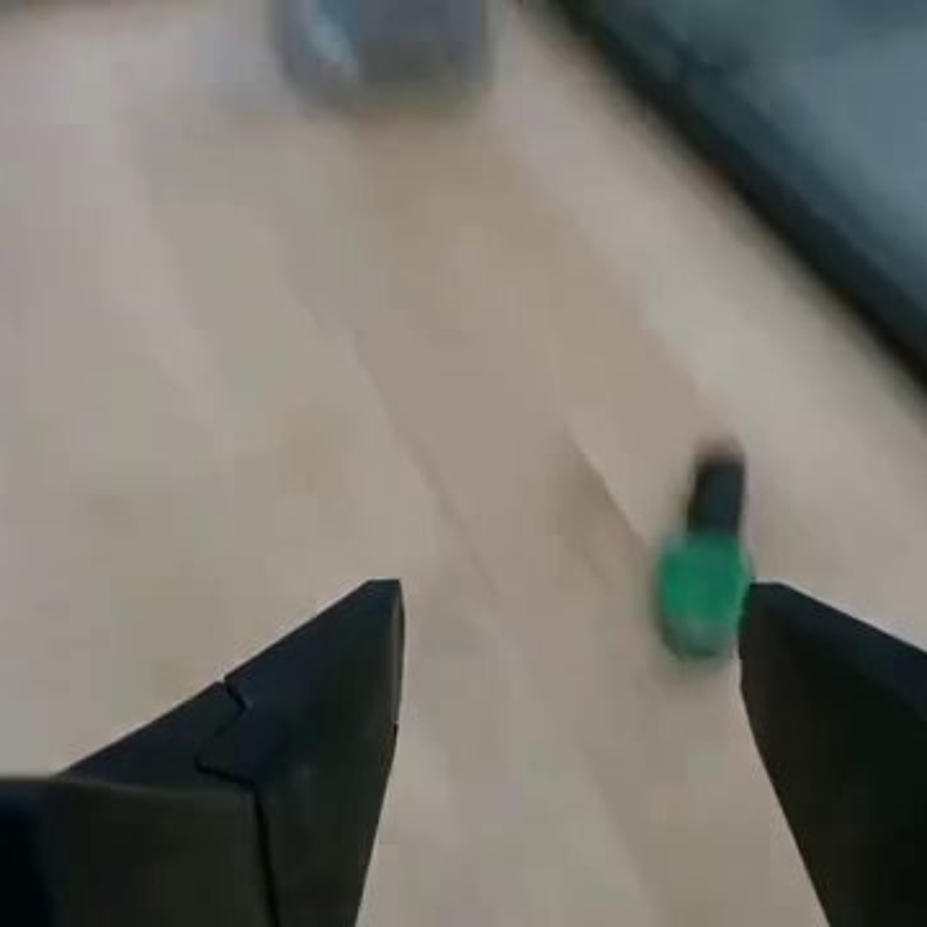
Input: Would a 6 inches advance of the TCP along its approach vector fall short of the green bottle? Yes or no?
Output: no
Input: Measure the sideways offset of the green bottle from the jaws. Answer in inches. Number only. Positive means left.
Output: -1.8
